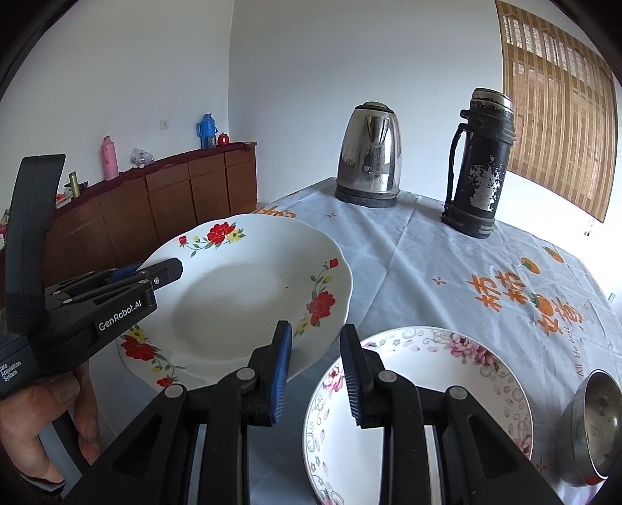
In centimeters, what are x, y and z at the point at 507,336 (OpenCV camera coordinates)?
(23.6, 8.4, 21.0)

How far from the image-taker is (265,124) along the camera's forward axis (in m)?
2.01

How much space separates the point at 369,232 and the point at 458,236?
205 millimetres

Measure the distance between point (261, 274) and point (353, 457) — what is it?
0.16 meters

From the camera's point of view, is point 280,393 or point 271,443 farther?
point 271,443

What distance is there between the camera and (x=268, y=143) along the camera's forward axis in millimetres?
2107

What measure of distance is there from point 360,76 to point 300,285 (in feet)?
6.34

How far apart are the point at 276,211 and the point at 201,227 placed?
278 millimetres

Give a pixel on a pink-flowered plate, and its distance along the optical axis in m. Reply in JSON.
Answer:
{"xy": [444, 365], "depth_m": 0.173}

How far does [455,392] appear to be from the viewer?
62 mm

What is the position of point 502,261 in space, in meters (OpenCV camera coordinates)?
(0.363, -0.011, 0.354)

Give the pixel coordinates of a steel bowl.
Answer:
(595, 424)

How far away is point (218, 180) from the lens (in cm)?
194.9

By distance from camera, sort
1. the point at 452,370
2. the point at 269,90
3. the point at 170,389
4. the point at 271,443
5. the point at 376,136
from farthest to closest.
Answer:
1. the point at 269,90
2. the point at 376,136
3. the point at 452,370
4. the point at 271,443
5. the point at 170,389

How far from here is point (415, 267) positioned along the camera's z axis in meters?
0.32

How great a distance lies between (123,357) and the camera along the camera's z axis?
0.354 feet

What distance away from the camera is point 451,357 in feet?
0.56

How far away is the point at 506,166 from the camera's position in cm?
34.8

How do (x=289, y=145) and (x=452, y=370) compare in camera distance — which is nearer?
(x=452, y=370)
